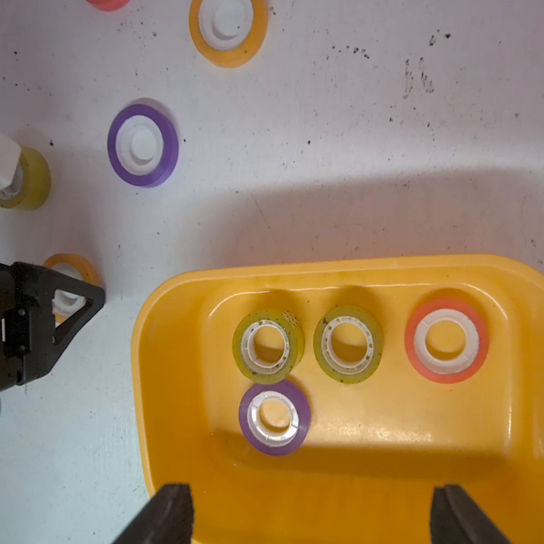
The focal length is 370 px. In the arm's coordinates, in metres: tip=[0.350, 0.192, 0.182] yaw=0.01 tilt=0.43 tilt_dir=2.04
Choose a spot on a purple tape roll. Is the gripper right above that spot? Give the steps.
Purple tape roll: at (145, 169)
Going straight down, the gripper lands at: (371, 359)
Gap right in the image ~ -0.168 m
Gap up in the image ~ 0.123 m
Image right, in the arm's axes = (cos(yaw), sin(yaw)) = (cos(0.01), sin(0.01)) = (1.000, 0.010)
Image up, in the arm's axes = (-sin(yaw), cos(yaw)) = (-0.010, 1.000)
Move = gap right * image right + gap up * image up = -0.168 * (1.000, 0.010) + 0.123 * (-0.010, 1.000) = (-0.169, 0.121) m
New position = tip + move = (0.350, 0.192) + (-0.169, 0.121) = (0.181, 0.313) m
Distance to move = sqrt((-0.169)**2 + 0.121**2) = 0.208 m
Lined up (within 0.02 m)? 0.208 >= 0.02, so no
